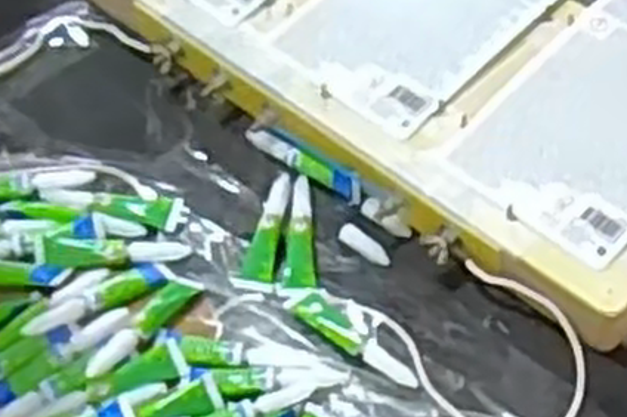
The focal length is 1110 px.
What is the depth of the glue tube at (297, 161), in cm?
64.1
